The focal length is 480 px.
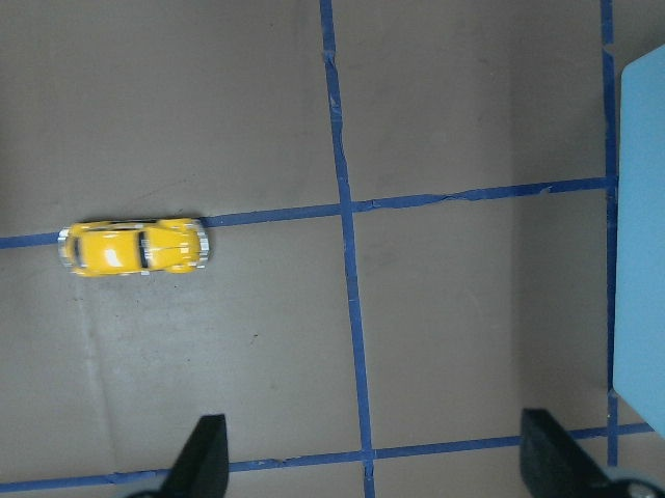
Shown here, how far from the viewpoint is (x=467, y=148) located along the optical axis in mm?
422

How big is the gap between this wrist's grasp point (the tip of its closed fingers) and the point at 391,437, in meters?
0.33

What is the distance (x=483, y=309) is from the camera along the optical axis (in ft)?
1.46

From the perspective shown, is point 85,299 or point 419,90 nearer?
point 419,90

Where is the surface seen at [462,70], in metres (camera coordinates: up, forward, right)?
(0.151, 0.411, 0.106)

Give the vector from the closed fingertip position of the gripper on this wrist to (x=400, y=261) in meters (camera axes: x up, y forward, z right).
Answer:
(0.045, 0.278, 0.045)

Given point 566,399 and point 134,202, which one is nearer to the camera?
point 134,202

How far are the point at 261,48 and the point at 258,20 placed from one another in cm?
2.3

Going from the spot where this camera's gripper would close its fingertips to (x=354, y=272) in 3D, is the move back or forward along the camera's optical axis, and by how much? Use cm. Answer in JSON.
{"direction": "forward", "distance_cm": 27.9}

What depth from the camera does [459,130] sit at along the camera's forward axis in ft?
1.38

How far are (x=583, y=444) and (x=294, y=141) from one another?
402 mm

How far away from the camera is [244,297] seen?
44.2cm

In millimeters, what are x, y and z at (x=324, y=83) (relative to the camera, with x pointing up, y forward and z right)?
(139, 412, -12)

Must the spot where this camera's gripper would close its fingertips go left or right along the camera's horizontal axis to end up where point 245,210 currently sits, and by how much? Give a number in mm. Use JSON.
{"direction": "left", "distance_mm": 94}

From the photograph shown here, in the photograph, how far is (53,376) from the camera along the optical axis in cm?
45.0

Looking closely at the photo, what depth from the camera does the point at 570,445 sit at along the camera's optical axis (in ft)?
0.40

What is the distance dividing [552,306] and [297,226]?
247 millimetres

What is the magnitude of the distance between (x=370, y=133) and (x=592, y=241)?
0.23m

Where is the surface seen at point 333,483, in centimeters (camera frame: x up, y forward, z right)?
(-23.5, 47.2, -0.6)

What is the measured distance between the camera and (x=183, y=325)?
0.45 m

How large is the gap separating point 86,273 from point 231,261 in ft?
0.40

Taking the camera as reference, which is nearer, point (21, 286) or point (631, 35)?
point (631, 35)

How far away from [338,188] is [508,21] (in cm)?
20.2

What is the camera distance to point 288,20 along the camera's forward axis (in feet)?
1.32

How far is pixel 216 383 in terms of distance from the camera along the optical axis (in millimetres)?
454
